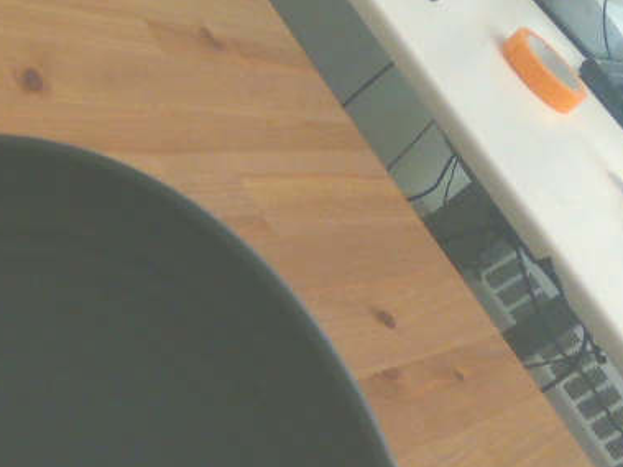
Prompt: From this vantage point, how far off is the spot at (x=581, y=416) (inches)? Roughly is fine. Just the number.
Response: 105

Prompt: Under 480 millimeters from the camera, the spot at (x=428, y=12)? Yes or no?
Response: no

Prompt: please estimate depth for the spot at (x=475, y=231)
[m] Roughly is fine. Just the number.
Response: 1.02

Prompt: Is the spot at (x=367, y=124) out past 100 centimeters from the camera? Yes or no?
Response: yes

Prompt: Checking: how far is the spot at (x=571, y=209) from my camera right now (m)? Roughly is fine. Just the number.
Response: 0.94

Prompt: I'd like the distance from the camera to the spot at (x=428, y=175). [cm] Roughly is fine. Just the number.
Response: 216

